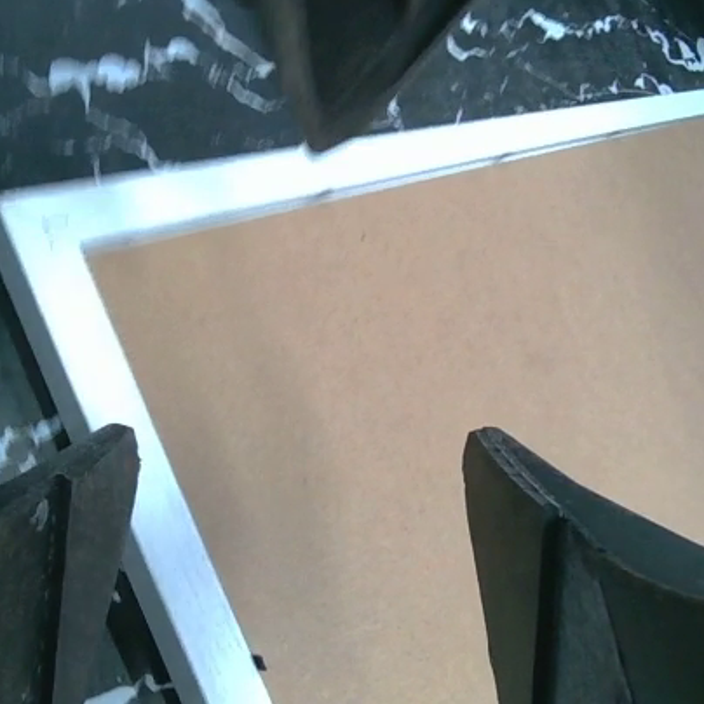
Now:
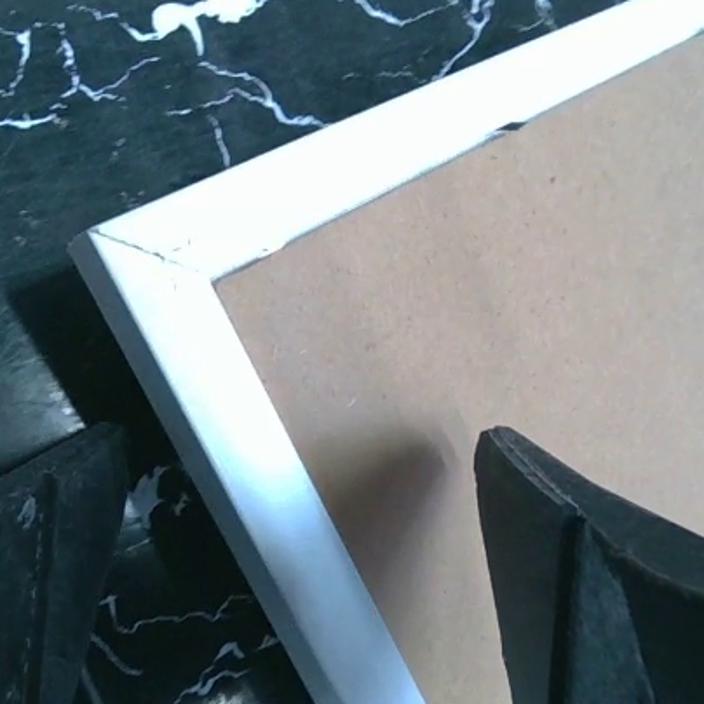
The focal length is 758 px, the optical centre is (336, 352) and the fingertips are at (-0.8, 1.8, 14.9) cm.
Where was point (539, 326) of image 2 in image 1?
[346, 339]
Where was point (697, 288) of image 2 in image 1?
[491, 339]
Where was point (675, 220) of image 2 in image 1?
[470, 286]
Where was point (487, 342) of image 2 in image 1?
[301, 341]
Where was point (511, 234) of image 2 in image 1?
[326, 268]
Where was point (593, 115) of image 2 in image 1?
[398, 199]
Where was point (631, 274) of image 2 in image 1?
[430, 317]
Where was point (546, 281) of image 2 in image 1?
[353, 307]
